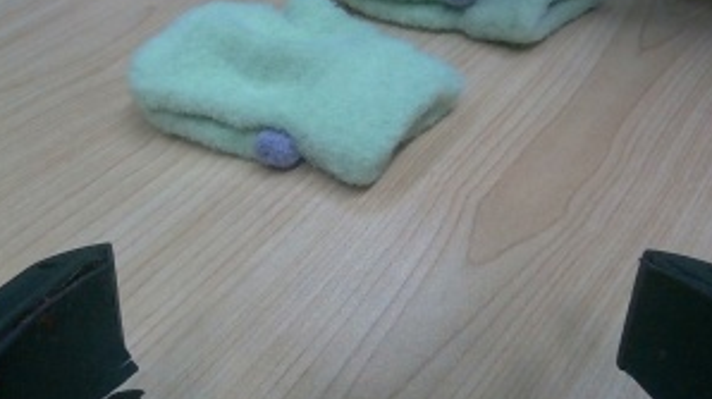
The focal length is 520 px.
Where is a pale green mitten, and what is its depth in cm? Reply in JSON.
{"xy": [285, 87], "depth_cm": 18.0}
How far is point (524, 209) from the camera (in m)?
0.155
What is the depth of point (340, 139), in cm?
16.2
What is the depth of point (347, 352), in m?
0.131
